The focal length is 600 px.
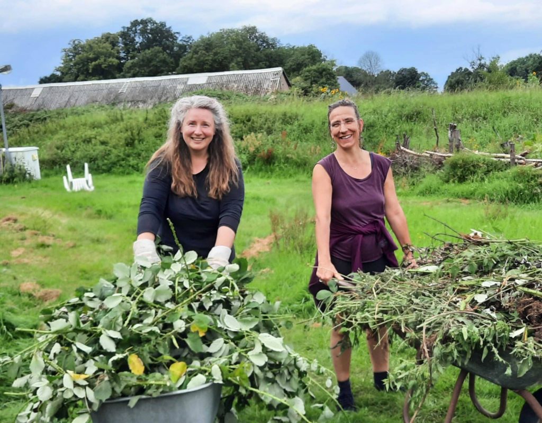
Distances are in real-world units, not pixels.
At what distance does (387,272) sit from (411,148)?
10311 mm

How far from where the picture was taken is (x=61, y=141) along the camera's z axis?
54.5 ft

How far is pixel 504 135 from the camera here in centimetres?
1270

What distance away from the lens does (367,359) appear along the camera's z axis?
13.7 feet

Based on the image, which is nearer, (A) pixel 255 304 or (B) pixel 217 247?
(A) pixel 255 304

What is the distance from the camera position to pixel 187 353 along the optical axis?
72.2 inches

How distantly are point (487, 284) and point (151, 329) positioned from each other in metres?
1.17

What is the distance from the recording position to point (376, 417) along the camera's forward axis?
3.35 m

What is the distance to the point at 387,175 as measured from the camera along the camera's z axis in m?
3.11

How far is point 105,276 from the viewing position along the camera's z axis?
6523 millimetres

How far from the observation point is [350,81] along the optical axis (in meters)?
45.4

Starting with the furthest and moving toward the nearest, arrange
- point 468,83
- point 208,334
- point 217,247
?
point 468,83
point 217,247
point 208,334

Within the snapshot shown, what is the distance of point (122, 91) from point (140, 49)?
1739 centimetres

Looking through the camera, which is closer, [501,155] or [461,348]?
[461,348]

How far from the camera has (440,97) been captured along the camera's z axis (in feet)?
51.0

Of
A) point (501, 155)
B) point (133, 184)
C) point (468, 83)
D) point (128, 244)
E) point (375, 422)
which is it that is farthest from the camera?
point (468, 83)

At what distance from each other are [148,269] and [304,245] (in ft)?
14.2

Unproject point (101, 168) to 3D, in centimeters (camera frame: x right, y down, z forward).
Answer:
(-420, -107, 1487)

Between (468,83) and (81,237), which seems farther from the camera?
(468,83)

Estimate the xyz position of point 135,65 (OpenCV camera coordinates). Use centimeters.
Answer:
(-868, -939, 3844)

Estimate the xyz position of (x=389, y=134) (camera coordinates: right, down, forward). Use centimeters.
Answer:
(272, -178, 1372)

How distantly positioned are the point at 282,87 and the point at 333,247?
23.2 meters

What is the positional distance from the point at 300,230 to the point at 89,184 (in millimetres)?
7416
